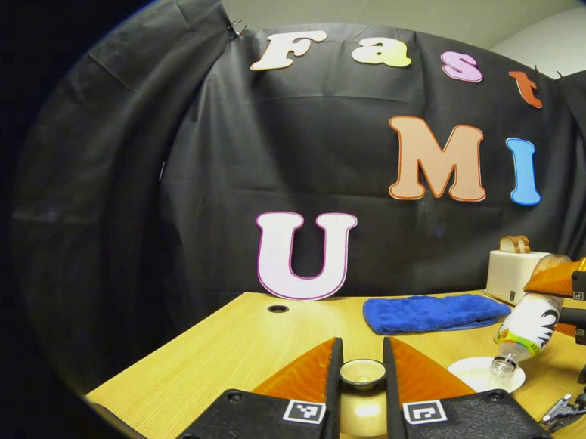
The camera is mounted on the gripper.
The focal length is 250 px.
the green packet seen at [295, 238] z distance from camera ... not in this picture
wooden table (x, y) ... [237, 341]
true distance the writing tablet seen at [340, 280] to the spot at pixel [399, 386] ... not in this picture
